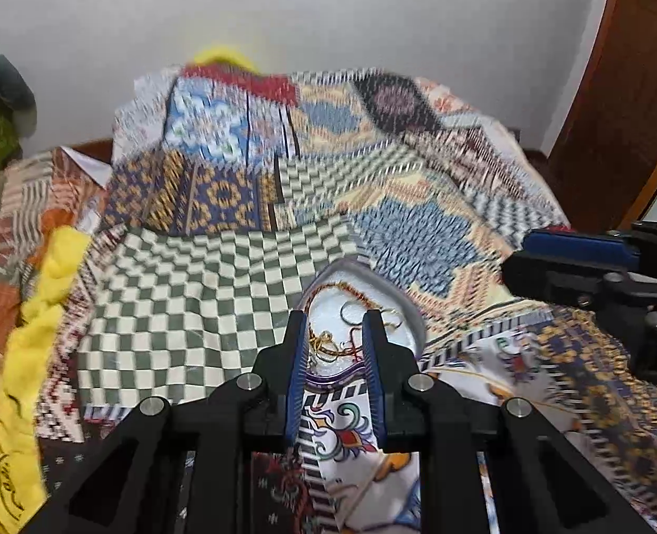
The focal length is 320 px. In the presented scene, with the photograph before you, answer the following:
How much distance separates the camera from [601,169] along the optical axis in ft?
4.37

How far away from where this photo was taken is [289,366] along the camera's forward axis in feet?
0.29

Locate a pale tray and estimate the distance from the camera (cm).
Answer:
[409, 314], 24.0 cm

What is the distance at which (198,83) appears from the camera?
44.4 cm

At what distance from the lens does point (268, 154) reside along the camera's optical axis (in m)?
0.44

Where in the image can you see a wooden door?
(652, 70)

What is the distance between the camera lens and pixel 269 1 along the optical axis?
89.4 cm

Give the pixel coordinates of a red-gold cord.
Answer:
(337, 288)

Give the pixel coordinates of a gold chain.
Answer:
(324,342)

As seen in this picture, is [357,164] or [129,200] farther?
[357,164]

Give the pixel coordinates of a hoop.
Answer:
(351, 310)

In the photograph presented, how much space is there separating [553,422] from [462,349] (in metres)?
0.10

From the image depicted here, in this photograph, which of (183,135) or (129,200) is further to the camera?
(183,135)

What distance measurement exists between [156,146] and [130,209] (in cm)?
9.7

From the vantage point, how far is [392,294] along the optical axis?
250 mm

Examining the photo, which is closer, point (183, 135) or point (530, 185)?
point (183, 135)

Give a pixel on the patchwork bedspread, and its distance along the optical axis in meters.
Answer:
[211, 280], 0.270 meters

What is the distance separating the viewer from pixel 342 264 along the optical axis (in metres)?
0.26

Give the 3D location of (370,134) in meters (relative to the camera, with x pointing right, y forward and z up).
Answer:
(0.074, 0.541, 0.237)

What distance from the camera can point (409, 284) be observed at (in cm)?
28.5

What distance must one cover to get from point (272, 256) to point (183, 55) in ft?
3.81

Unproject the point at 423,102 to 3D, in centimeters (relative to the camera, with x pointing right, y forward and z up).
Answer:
(20.8, 62.1, 35.7)

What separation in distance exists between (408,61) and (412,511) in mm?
1549
